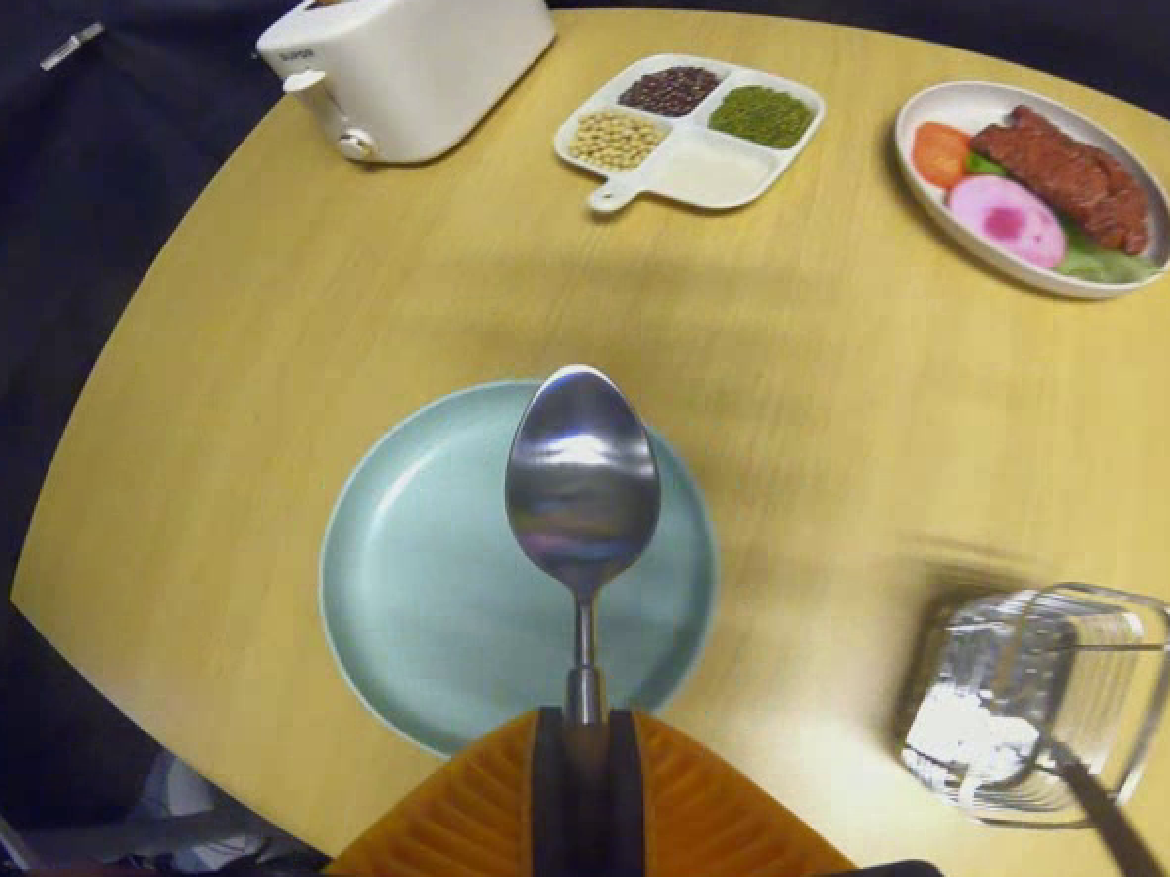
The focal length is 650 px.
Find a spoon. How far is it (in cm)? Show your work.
Location: (581, 487)
Edge pixels: (519, 546), (646, 546)
Apparent size = 646 - 519 = 127 px
Actual size ≈ 3.1 cm
Depth = focal length * actual size / apparent size = 650 * 3.1 / 127 = 15.9 cm
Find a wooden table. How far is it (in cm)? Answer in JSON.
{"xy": [814, 383], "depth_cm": 32.1}
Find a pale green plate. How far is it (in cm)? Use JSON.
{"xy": [420, 581], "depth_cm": 32.5}
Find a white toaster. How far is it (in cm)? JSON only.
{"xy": [404, 46], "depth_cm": 33.3}
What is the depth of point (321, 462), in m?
0.372
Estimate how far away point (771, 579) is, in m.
0.294
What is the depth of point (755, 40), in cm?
42.8
